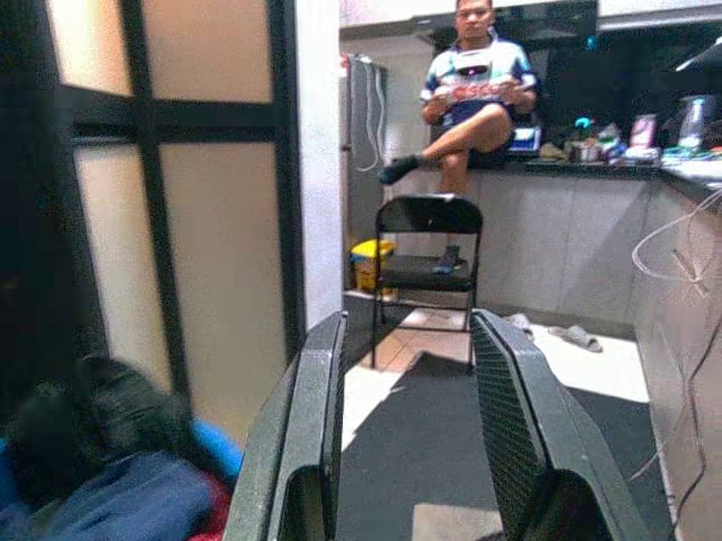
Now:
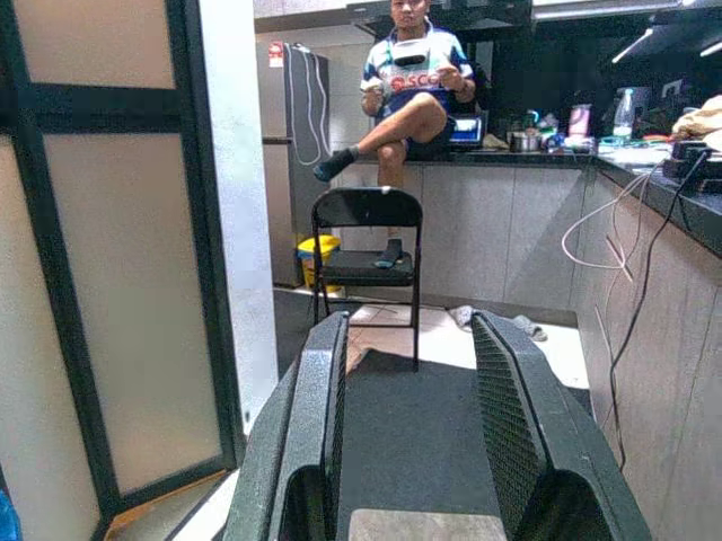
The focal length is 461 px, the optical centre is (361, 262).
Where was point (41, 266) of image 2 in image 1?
[152, 261]
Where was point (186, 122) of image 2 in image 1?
[279, 132]
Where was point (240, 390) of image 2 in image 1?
hidden
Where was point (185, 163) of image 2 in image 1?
[275, 171]
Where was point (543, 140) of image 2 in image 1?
[603, 150]
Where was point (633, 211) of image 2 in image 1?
[708, 226]
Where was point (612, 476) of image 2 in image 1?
on the gripper
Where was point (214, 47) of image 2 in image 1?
[306, 64]
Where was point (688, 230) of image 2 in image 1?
out of view
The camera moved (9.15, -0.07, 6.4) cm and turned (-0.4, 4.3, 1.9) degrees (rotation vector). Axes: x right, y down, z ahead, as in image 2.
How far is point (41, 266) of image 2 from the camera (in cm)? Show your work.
Same point in image 1: (152, 261)
Lens distortion: small
With the camera's turn undone = (152, 261) rotated by (0.4, -4.3, -1.9) degrees = (109, 265)
Parallax in x = 109 − 41 = 68 px
Pixels from centre = 109 − 361 = -252 px
Depth = (focal length × move right − pixels from centre × move ahead) ÷ parallax = (461 × 9.15 − (-252) × 6.4) ÷ 68 = (4218.15 − (-1612.8)) ÷ 68 = 5830.95 ÷ 68 = 85.7 cm
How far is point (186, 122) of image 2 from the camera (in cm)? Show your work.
Same point in image 1: (279, 132)
Lens distortion: small
With the camera's turn undone = (279, 132) rotated by (0.4, -4.3, -1.9) degrees = (238, 130)
Parallax in x = 238 − 186 = 52 px
Pixels from centre = 238 − 361 = -123 px
Depth = (focal length × move right − pixels from centre × move ahead) ÷ parallax = (461 × 9.15 − (-123) × 6.4) ÷ 52 = (4218.15 − (-787.2)) ÷ 52 = 5005.35 ÷ 52 = 96.3 cm
